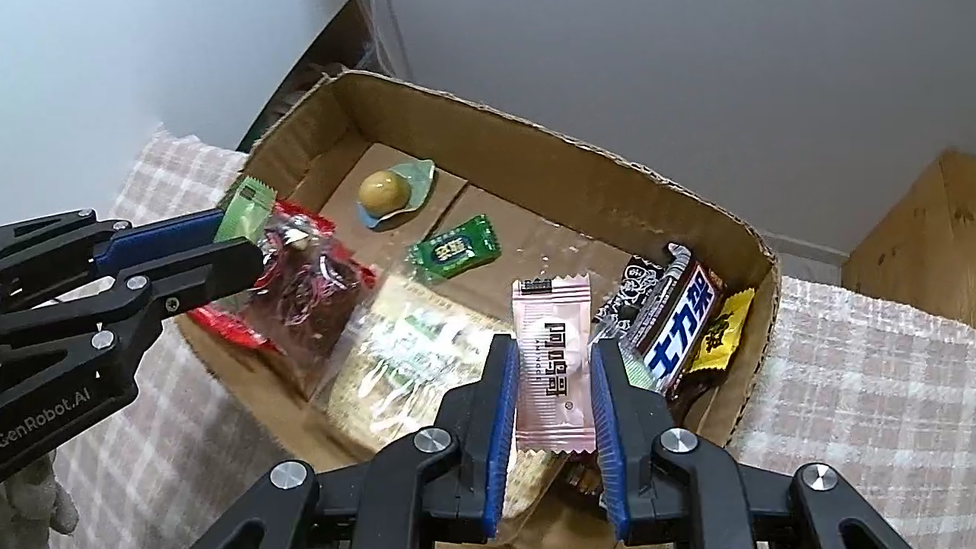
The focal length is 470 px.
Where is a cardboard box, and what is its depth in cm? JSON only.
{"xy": [568, 206], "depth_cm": 23.2}
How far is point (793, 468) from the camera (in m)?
0.18
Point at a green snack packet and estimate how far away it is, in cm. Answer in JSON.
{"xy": [471, 243], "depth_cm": 24.1}
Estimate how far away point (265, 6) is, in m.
0.46
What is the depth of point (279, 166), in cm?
23.3
